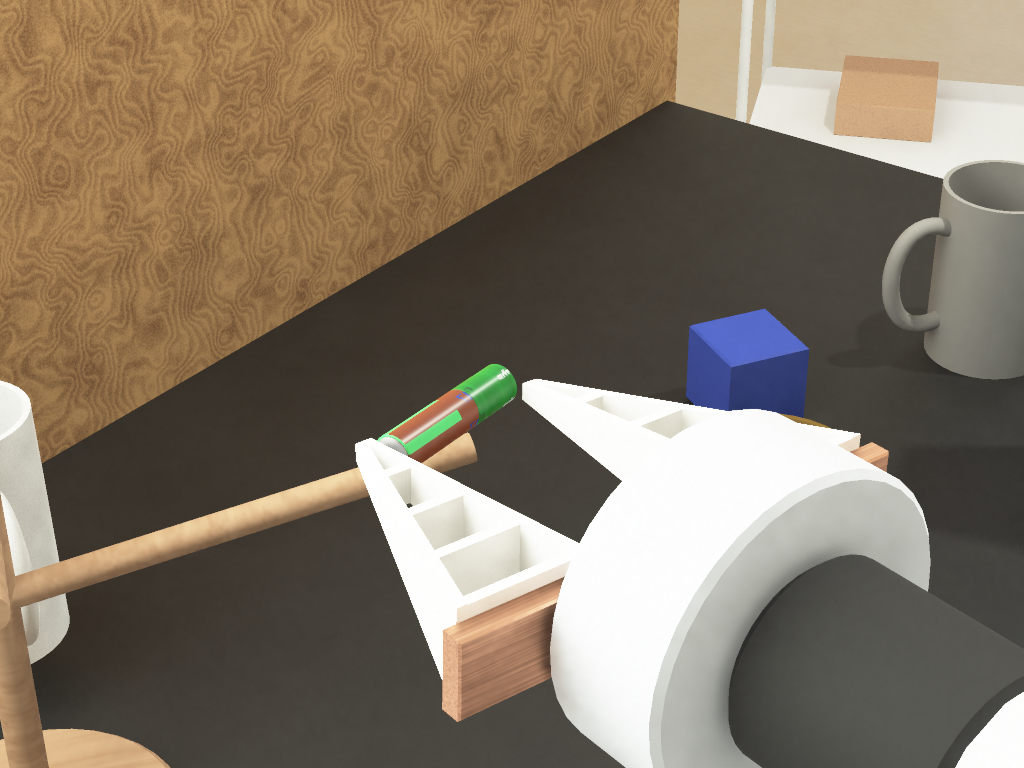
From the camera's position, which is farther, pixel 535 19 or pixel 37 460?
pixel 535 19

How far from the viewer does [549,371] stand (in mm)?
1133

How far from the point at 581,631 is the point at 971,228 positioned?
75.8 centimetres

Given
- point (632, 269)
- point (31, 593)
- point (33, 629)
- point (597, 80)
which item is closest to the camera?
point (31, 593)

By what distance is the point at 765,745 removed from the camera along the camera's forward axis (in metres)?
0.365

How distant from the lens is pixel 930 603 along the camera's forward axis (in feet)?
1.188

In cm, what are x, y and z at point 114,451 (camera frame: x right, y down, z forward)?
(-21.8, 3.7, 106.5)

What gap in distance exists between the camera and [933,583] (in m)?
0.959

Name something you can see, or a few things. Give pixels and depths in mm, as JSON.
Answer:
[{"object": "battery", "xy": [452, 414], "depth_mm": 458}, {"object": "block", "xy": [747, 365], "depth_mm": 1048}]

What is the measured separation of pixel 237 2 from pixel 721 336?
0.323 metres

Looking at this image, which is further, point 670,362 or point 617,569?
point 670,362

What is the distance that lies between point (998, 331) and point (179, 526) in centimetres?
54.5

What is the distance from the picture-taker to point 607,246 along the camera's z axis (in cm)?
126.7

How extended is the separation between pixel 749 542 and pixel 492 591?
5.3cm

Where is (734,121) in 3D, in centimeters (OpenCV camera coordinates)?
(16.4, -19.4, 143.5)

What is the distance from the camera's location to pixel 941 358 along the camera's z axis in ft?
3.717

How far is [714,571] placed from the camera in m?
0.357

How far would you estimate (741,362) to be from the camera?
1.047 meters
